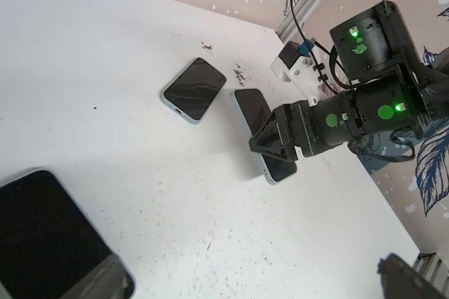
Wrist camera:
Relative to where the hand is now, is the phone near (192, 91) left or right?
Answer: Left, as far as I can tell.
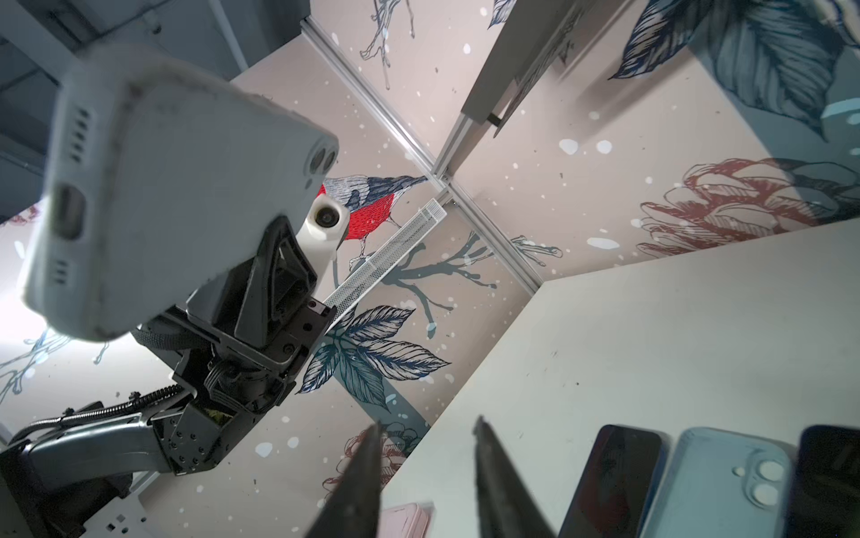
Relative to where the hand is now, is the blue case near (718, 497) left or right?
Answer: Right, as far as I can tell.
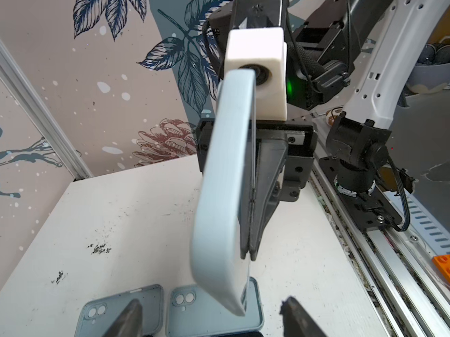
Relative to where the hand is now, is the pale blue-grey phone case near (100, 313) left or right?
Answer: Left, as far as I can tell.
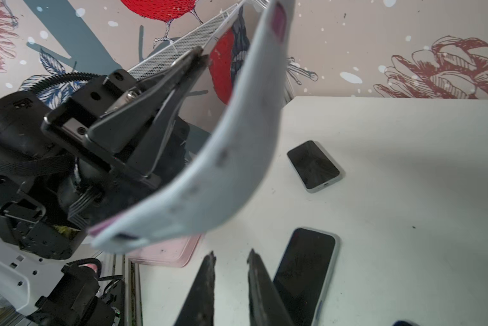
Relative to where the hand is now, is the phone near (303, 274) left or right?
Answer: Right, as far as I can tell.
